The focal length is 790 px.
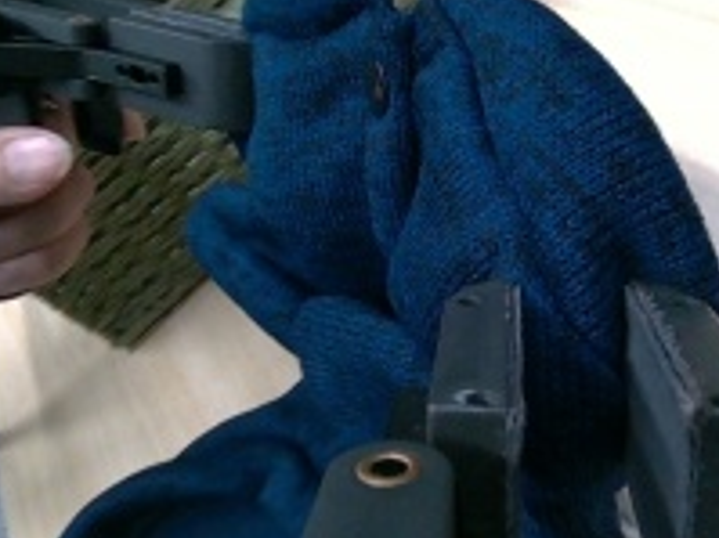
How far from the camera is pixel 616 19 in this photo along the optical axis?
0.341m

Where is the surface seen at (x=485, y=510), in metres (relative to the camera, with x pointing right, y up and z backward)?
(0.012, -0.024, -0.075)

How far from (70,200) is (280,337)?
12.8cm

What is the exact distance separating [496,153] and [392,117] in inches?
1.20

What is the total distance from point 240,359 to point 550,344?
0.262 metres

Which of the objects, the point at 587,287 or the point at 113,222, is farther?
the point at 113,222

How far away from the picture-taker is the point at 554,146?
0.403ft

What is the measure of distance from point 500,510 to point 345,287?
0.336 ft

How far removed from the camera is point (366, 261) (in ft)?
0.559

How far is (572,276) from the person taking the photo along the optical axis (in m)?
0.111

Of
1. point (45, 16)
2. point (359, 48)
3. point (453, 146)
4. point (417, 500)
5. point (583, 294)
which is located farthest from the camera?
point (45, 16)

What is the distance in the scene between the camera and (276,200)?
17.4cm

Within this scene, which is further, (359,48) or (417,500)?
(359,48)

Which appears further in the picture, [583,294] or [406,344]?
[406,344]

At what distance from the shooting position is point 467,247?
126 mm

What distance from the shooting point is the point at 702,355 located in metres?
0.079

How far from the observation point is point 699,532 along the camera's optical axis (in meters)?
0.072

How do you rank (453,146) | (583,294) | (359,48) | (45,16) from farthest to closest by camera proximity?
1. (45,16)
2. (359,48)
3. (453,146)
4. (583,294)

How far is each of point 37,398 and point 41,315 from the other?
68mm

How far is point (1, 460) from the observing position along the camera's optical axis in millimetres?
422

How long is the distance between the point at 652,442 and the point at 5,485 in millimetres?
389

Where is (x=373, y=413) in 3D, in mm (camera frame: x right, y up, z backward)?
(3, -28, -153)

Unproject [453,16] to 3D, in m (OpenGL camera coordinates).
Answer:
(0.020, 0.053, -0.164)
